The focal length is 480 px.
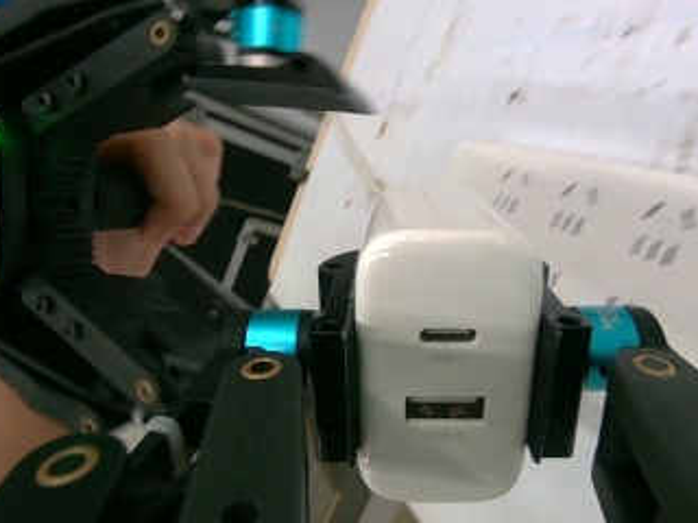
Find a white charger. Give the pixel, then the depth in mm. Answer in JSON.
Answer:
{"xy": [448, 365], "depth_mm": 80}

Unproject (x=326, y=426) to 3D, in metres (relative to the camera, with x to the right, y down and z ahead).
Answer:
(-0.004, 0.028, 0.082)

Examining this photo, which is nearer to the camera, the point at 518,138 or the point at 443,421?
the point at 443,421

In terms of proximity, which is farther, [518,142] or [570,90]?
[518,142]

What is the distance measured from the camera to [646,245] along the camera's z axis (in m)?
0.169

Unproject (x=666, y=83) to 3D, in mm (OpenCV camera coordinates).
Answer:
(147, -82, 209)

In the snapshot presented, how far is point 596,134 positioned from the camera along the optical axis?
23.5 centimetres

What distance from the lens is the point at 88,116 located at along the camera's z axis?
0.424 feet

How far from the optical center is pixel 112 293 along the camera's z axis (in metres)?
0.139

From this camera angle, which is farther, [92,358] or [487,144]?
[487,144]

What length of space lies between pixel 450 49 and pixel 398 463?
1.209ft

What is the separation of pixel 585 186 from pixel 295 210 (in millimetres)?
429

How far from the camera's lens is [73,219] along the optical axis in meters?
0.142

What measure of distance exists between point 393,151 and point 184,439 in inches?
14.65

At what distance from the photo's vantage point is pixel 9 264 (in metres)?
0.131

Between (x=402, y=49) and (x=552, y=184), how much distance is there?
297 mm

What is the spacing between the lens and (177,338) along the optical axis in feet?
0.450

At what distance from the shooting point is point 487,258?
0.075 meters
